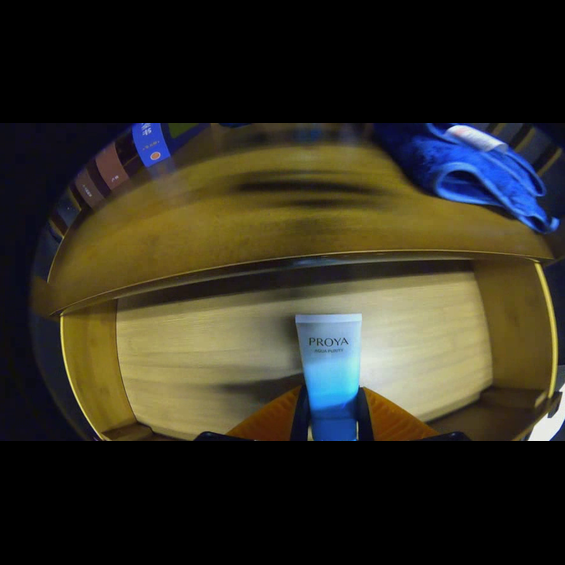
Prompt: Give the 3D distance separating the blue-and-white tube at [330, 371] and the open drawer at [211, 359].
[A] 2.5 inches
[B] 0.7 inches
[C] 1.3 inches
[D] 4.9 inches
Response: D

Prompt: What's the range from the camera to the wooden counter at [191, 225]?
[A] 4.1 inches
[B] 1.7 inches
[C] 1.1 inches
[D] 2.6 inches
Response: A

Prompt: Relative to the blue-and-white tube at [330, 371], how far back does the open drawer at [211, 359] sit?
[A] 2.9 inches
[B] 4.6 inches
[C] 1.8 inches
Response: A

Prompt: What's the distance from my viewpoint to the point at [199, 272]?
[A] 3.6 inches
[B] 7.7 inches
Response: A

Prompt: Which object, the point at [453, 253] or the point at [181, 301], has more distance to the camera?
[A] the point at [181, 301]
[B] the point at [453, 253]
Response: A

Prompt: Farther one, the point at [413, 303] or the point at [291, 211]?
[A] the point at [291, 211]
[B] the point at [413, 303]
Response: B

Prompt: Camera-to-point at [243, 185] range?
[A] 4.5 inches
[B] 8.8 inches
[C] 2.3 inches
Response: A

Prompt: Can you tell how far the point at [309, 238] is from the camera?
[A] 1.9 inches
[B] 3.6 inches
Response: B

